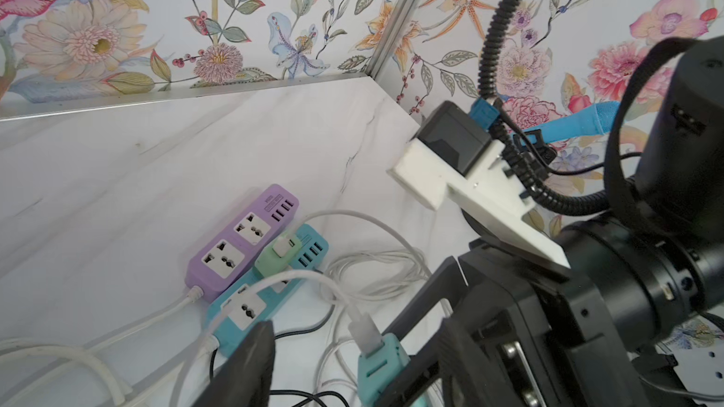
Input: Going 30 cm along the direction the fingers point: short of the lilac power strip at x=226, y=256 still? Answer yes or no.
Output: No.
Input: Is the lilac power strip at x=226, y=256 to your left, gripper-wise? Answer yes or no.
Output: Yes.
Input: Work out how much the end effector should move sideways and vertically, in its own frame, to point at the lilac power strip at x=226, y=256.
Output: Left: 14.5 cm, then down: 15.8 cm.
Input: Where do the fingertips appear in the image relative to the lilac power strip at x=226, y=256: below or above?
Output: Below.
